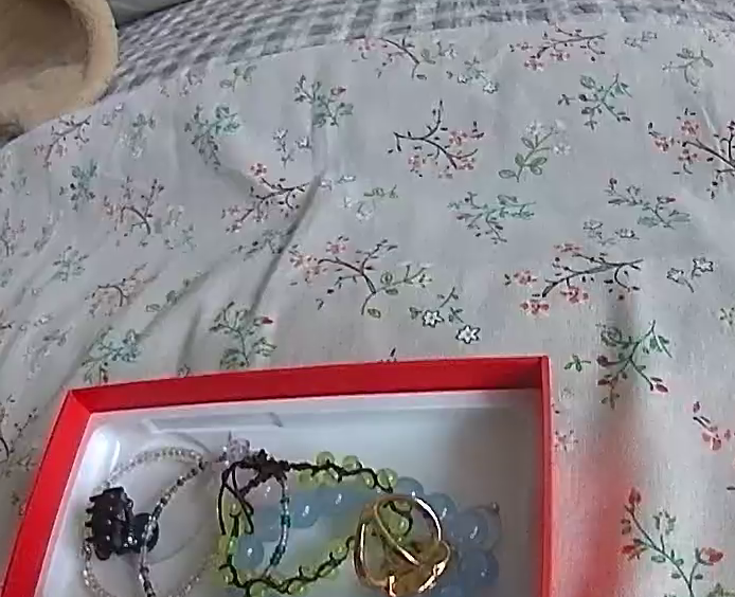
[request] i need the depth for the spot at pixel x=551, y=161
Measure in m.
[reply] 0.366 meters
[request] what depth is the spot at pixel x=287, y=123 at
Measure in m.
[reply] 0.435 meters
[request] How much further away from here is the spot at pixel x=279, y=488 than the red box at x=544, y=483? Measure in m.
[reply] 0.034 meters
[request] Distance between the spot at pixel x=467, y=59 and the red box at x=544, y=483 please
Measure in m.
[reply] 0.318 meters
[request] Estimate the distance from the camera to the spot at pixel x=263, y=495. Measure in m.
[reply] 0.193 meters
